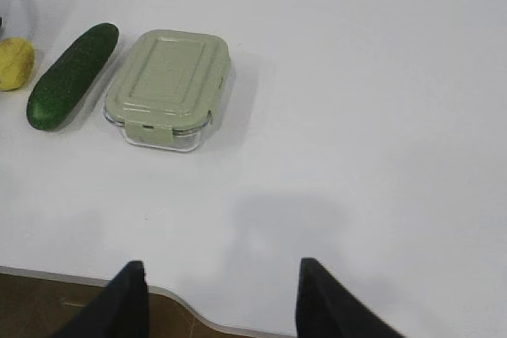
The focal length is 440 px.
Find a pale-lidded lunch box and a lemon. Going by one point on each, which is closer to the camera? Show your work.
Pale-lidded lunch box: at (167, 88), depth: about 41.5 cm
Lemon: at (11, 58), depth: about 48.4 cm
Depths: 41.5 < 48.4
Closer to the camera: pale-lidded lunch box
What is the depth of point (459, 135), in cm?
43.9
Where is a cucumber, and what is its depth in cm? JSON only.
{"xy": [68, 79], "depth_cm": 46.0}
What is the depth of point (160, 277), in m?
0.365
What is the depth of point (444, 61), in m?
0.502
